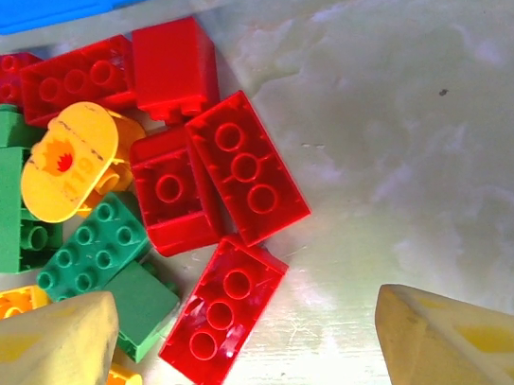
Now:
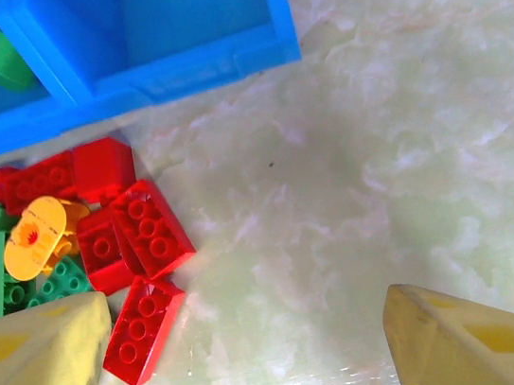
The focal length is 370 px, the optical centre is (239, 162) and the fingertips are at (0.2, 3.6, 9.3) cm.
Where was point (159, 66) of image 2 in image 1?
out of view
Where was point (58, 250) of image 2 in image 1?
[101, 184]
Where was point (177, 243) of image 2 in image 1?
[294, 196]
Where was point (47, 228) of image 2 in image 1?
[88, 150]
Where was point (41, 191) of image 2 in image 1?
[77, 94]
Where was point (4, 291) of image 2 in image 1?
[20, 233]
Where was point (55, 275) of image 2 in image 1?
[96, 220]
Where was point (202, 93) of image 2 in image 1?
out of view
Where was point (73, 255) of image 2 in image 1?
[120, 193]
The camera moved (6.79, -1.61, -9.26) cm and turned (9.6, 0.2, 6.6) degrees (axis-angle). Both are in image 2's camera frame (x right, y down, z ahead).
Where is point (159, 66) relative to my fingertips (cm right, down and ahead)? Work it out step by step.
In image 1: out of view, so can't triangulate
Depth by eye ~ 24.1 cm
Right of the camera = (x - centre x) * depth / focal length = (159 - 239) * 24.1 / 370 = -5.2 cm
Down from the camera = (y - centre y) * depth / focal length = (66 - 162) * 24.1 / 370 = -6.3 cm
Offset = (right, down, depth) - fingertips = (-5.2, -6.3, 24.1) - (0.2, 3.6, 9.3) = (-5.4, -9.9, 14.8) cm
Between the fingers? no
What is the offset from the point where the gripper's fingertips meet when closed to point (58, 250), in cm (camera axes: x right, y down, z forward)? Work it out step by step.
In image 1: (101, 184)
Lens distortion: small
Corrected for the turn = (101, 184) rotated by (-9.6, -0.2, -6.6) degrees = (103, 264)
Disparity in x = 103 - 58 = 45 px
Pixels from centre = 103 - 239 = -136 px
Depth = (focal length * move right - pixels from centre * move ahead) / disparity = (370 * 6.79 - (-136) * (-9.26)) / 45 = (2512.3 - 1259.36) / 45 = 1252.94 / 45 = 27.8 cm
Right of the camera ~ -13.8 cm
Down from the camera ~ 6.7 cm
Offset = (right, down, depth) - fingertips = (-13.8, 6.7, 27.8) - (0.2, 3.6, 9.3) = (-14.0, 3.1, 18.5) cm
Between the fingers? no
